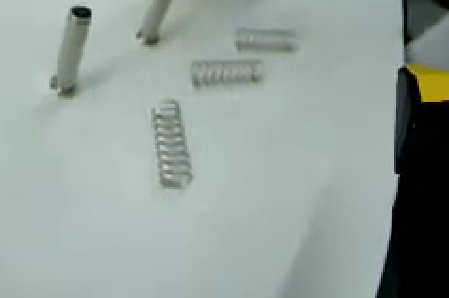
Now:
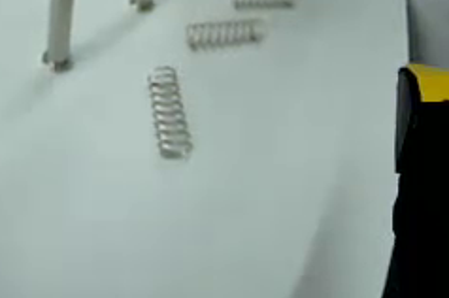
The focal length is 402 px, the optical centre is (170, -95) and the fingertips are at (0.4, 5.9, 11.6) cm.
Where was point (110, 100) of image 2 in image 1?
[114, 129]
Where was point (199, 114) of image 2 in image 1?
[200, 146]
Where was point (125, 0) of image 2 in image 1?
[132, 34]
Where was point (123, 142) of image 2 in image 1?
[124, 170]
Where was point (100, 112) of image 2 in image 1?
[104, 139]
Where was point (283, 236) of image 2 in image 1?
[274, 265]
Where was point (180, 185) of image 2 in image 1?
[178, 214]
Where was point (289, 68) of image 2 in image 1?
[287, 108]
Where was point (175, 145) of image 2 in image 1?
[176, 175]
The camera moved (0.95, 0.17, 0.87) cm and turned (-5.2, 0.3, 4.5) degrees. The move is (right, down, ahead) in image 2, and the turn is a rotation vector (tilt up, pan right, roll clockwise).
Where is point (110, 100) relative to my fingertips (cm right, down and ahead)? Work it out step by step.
Same point in image 1: (114, 129)
Lens distortion: too large to triangulate
Depth by eye ≈ 19.1 cm
Right of the camera ≈ -3.2 cm
Down from the camera ≈ 10.2 cm
Offset = (right, down, depth) - fingertips = (-3.2, 10.2, 19.1) - (0.4, 5.9, 11.6) = (-3.6, 4.3, 7.5) cm
Would the fingertips close on that exact spot? no
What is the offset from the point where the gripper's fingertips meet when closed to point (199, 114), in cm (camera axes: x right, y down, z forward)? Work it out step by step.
Same point in image 1: (200, 146)
Lens distortion: too large to triangulate
Depth by eye ≈ 19.6 cm
Right of the camera ≈ 1.5 cm
Down from the camera ≈ 11.3 cm
Offset = (right, down, depth) - fingertips = (1.5, 11.3, 19.6) - (0.4, 5.9, 11.6) = (1.1, 5.4, 8.0) cm
Would the fingertips close on that exact spot? no
